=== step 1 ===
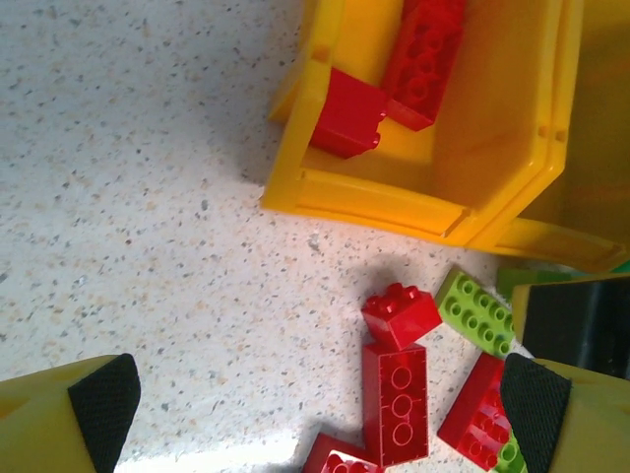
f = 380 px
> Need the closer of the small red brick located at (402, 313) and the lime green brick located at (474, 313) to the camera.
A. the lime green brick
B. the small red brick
B
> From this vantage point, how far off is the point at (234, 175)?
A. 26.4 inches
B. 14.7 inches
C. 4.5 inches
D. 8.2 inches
D
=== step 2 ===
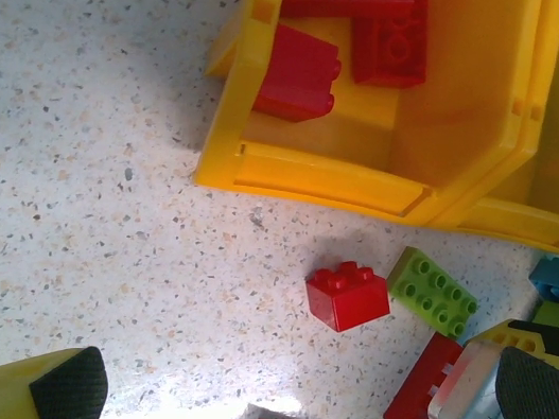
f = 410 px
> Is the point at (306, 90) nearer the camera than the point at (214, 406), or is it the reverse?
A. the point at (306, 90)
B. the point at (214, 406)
A
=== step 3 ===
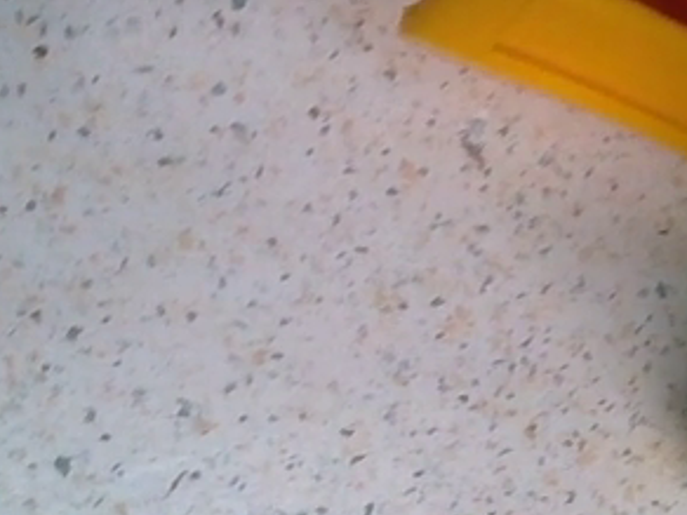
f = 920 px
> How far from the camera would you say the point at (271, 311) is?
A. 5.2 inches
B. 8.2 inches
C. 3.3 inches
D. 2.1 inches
B
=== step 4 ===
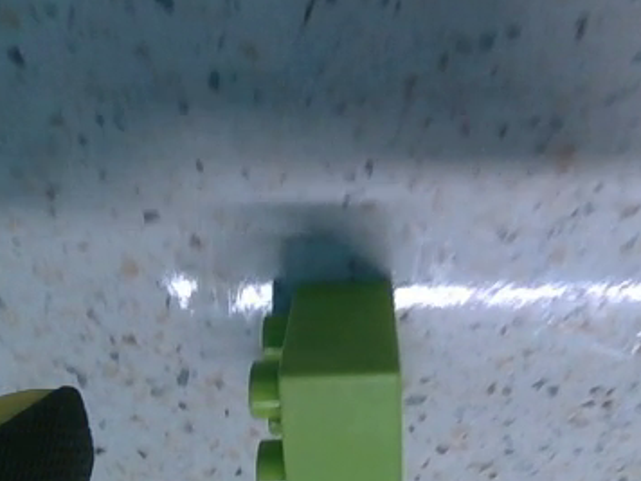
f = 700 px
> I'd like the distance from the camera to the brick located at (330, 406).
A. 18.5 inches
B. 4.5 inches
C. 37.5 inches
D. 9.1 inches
B
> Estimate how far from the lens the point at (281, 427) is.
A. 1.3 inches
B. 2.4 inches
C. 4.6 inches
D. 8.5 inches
C
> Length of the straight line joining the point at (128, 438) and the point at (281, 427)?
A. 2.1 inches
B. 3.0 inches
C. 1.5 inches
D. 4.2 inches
A
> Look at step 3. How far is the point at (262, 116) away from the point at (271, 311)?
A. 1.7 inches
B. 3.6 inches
A
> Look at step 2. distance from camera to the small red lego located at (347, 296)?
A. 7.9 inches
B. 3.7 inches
A
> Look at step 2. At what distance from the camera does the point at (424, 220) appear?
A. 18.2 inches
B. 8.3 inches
B
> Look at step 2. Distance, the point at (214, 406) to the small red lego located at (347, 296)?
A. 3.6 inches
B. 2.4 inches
A
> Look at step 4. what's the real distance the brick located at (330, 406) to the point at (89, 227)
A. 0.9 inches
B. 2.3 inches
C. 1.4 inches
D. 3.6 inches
B
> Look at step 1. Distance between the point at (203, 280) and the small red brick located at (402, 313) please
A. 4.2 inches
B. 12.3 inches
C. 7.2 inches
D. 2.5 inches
A
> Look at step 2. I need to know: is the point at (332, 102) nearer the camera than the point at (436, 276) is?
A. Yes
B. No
A
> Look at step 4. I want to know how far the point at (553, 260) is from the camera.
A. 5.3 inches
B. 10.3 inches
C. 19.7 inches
A
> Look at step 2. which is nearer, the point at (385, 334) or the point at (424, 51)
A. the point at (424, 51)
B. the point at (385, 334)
A
